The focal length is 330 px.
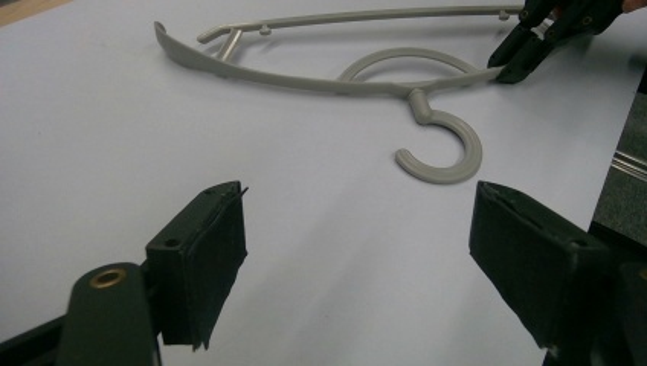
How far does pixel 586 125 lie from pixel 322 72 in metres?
0.213

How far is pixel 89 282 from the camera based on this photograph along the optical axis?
6.2 centimetres

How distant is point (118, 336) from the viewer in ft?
0.165

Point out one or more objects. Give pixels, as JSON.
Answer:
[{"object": "grey hanger", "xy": [321, 84]}]

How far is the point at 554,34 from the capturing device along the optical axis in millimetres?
244

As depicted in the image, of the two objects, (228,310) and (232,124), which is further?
(232,124)

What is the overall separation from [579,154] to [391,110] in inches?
5.42

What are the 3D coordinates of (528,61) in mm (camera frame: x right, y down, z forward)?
(164, -97, 263)

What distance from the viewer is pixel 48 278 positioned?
172 millimetres

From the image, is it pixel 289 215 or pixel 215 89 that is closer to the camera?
pixel 289 215

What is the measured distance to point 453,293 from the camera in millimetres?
174

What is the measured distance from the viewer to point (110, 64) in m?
0.283

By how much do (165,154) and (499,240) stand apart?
20.9 centimetres

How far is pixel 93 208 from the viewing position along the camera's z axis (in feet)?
0.651

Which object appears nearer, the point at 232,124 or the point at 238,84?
the point at 232,124

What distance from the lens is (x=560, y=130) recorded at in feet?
0.822

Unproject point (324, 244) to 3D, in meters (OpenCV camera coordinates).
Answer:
(0.000, 0.036, 0.189)

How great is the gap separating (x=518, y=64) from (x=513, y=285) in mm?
246
